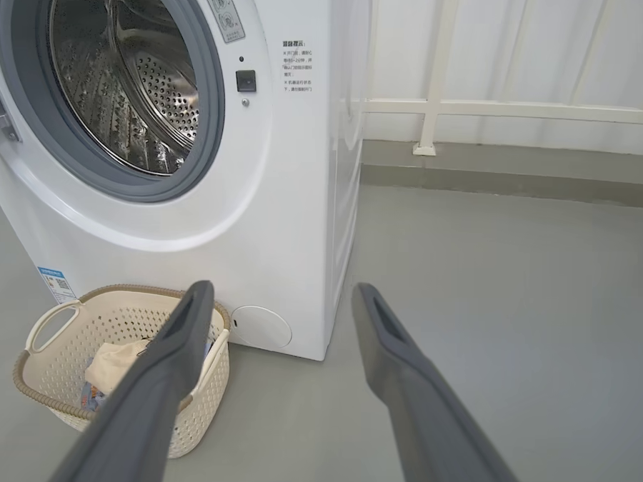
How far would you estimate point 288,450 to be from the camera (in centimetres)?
48.5

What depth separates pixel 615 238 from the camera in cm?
93.8

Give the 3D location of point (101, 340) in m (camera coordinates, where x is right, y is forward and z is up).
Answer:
(-0.374, 0.560, -0.171)

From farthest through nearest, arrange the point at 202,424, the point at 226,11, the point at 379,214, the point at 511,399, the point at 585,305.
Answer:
the point at 379,214, the point at 585,305, the point at 511,399, the point at 202,424, the point at 226,11

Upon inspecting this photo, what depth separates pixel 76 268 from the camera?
1.892ft

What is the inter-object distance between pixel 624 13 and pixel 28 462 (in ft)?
5.119

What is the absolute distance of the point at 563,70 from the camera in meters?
1.041

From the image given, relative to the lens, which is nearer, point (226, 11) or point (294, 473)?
point (226, 11)

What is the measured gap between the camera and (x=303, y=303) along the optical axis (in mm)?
506

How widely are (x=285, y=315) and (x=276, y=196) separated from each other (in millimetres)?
204

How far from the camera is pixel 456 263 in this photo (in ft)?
2.779

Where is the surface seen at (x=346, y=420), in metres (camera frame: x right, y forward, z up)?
(0.034, 0.526, -0.261)

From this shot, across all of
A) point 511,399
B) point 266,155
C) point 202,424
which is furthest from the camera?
point 511,399

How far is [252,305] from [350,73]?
1.158 feet

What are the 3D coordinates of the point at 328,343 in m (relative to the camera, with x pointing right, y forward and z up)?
(0.010, 0.585, -0.165)

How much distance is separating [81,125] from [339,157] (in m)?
0.391

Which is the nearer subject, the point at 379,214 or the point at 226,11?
the point at 226,11

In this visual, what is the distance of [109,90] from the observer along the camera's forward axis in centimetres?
52.8

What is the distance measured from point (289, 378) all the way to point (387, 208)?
2.031 ft

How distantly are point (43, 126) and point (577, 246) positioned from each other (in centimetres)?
111.0

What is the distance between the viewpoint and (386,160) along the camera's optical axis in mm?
1158

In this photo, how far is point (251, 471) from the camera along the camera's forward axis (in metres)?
0.461

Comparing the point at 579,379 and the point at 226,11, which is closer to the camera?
the point at 226,11
